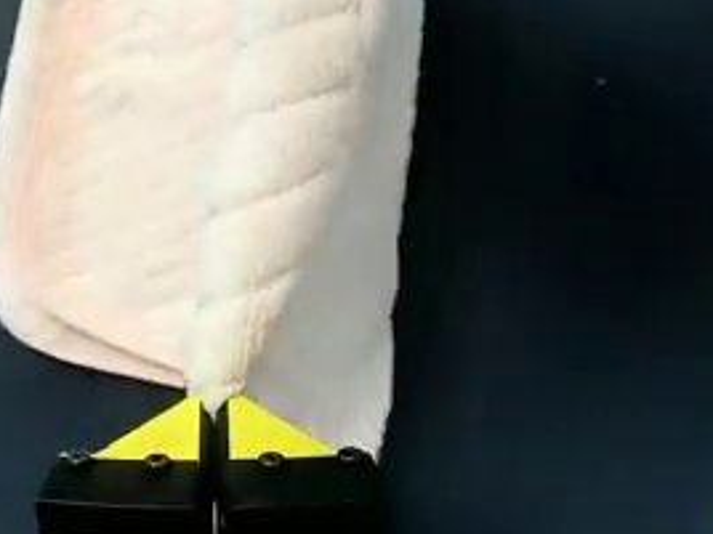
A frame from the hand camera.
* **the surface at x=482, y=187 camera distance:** 26.7 cm.
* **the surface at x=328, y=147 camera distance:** 12.2 cm.
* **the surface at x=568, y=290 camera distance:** 27.3 cm.
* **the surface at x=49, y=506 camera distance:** 6.9 cm.
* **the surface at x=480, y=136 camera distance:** 26.5 cm.
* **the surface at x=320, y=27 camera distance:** 11.8 cm.
